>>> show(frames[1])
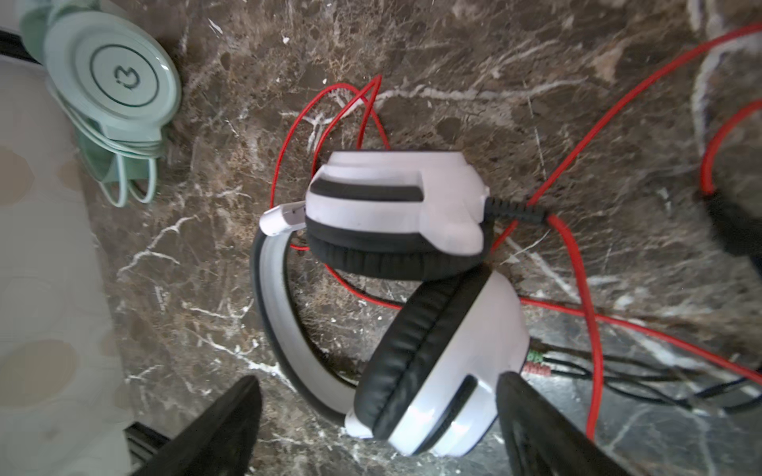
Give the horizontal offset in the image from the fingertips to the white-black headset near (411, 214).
right by 1.4 centimetres
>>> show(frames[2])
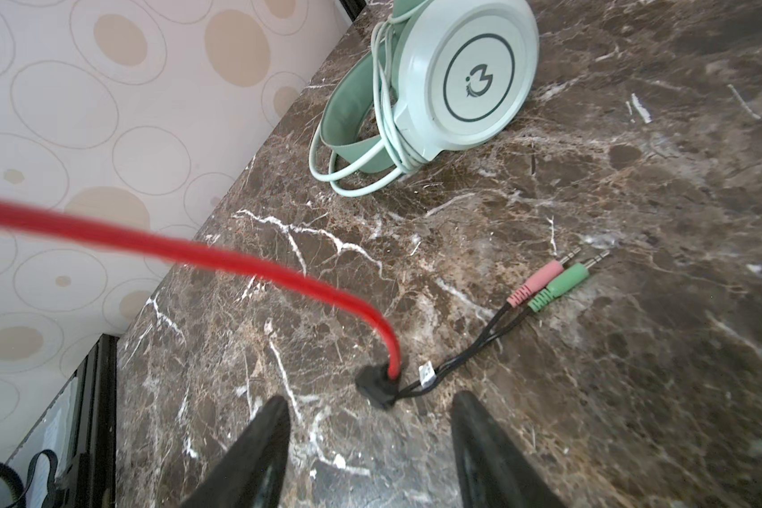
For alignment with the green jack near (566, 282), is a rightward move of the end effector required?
yes
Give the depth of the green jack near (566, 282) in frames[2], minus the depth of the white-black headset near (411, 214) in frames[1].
6.0 centimetres
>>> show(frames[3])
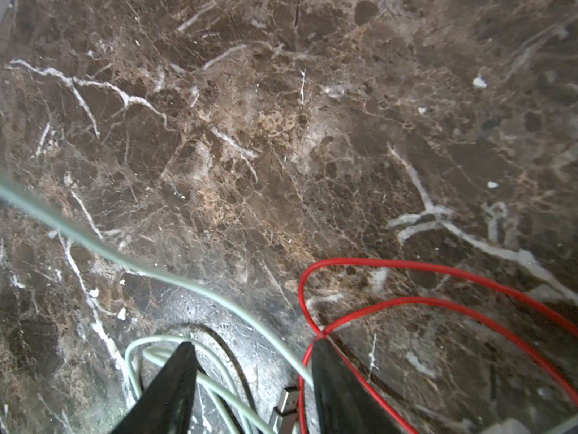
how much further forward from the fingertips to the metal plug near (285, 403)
~2.4 centimetres
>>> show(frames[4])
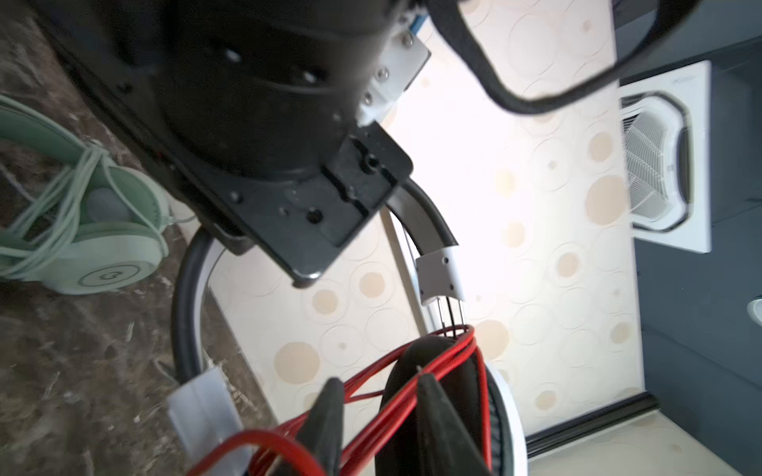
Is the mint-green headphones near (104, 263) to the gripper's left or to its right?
left
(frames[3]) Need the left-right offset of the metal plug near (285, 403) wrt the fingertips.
right by 2.0 centimetres
